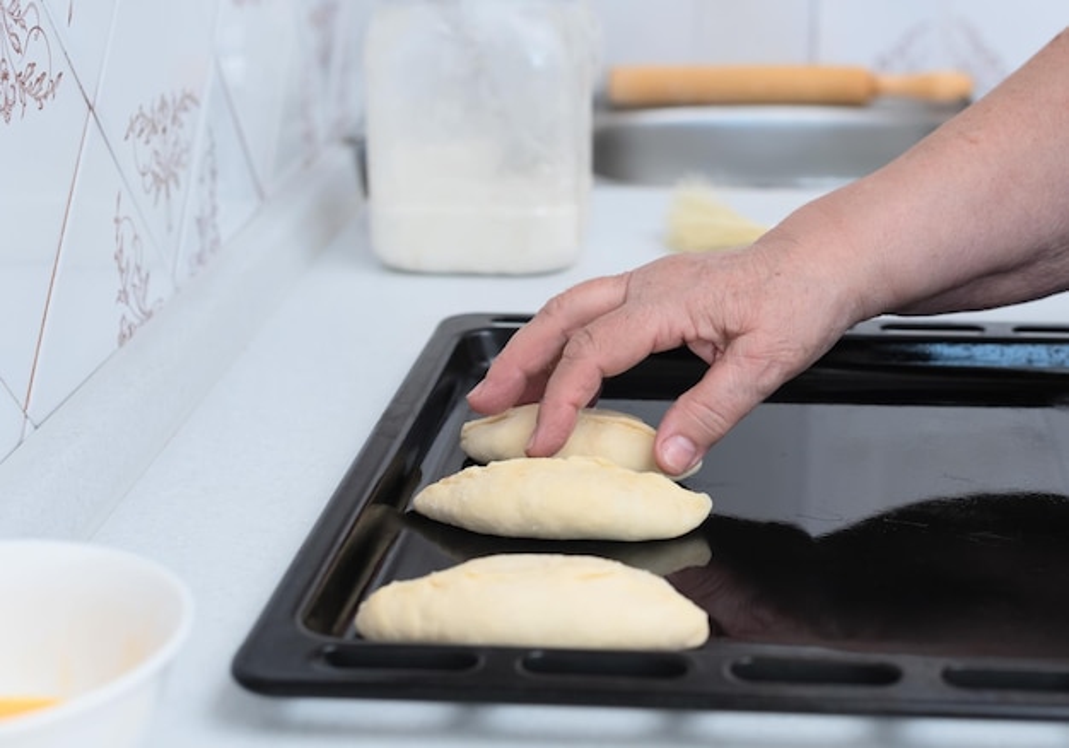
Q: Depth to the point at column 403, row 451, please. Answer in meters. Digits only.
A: 1.42
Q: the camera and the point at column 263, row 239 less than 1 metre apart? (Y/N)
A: N.
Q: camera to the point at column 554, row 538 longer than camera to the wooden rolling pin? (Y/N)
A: N.
